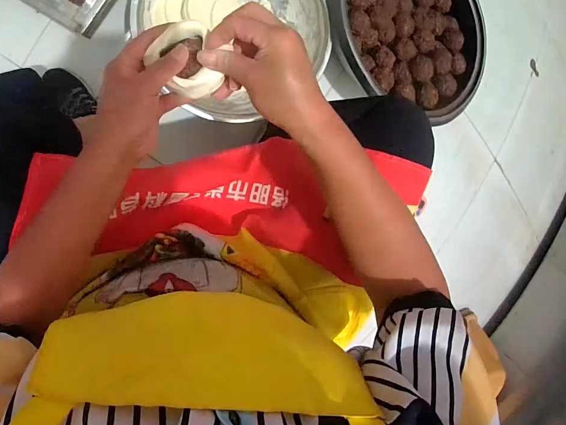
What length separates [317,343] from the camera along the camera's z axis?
276 millimetres

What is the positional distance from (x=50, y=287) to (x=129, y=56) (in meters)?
0.21

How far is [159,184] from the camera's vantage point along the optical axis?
0.42m

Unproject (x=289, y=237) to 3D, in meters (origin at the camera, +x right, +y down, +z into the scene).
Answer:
(0.009, 0.030, 0.449)

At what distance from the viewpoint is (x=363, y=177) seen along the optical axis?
314mm

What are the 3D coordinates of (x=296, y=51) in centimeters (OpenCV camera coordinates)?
(1.7, -12.6, 27.4)

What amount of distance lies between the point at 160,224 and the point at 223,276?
15.2 cm

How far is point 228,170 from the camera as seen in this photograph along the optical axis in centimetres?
47.7

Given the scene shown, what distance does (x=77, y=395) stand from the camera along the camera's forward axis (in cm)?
16.9

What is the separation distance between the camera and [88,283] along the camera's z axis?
383 millimetres

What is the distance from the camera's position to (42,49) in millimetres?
593

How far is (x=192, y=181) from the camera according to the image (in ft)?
1.46

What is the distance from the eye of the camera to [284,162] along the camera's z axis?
0.48m

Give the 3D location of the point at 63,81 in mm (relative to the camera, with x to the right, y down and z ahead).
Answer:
(-445, -275, 621)
